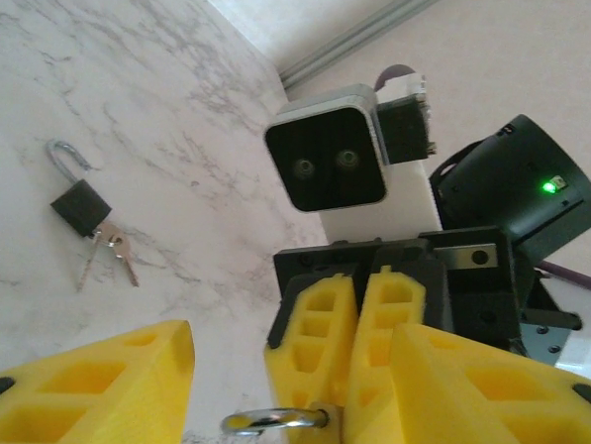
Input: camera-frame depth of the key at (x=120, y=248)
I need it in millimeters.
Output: It's 262 mm away.
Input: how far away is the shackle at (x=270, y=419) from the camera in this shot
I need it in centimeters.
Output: I'd say 8.3 cm.
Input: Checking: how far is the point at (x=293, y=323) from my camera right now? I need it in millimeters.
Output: 132 mm or so.
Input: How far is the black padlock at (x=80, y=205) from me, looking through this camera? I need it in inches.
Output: About 9.5 in from the camera.
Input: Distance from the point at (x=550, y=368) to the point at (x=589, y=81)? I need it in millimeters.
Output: Somewhere around 787 mm.
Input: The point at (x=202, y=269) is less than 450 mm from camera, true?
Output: Yes.
